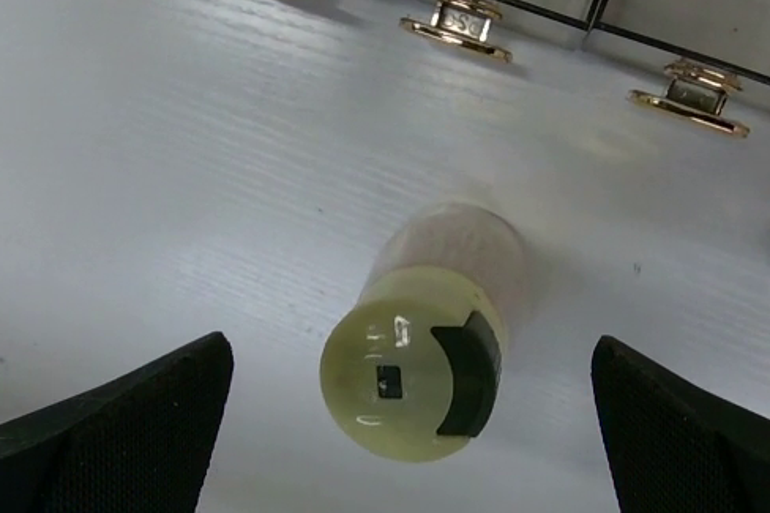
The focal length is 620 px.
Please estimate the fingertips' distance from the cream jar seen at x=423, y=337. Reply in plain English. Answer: The gap from the gripper tips to the cream jar seen at x=423, y=337 is around 7mm.
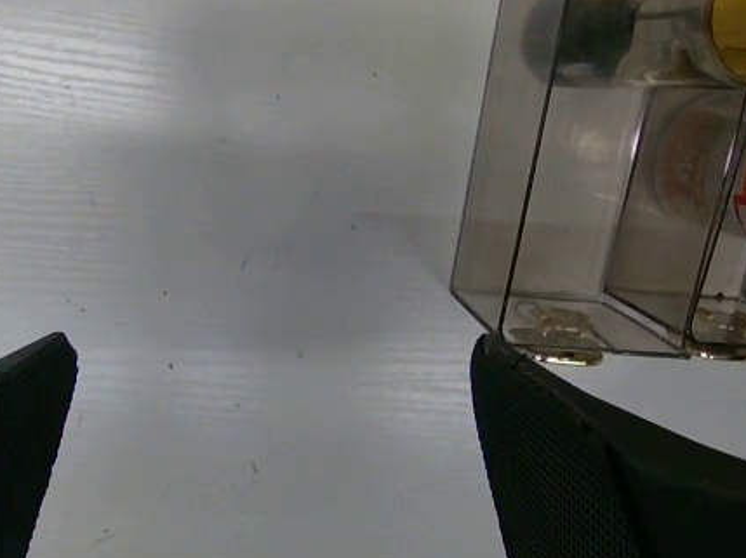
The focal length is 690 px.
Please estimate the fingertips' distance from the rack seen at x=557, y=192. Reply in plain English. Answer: The gap from the gripper tips to the rack seen at x=557, y=192 is around 214mm.
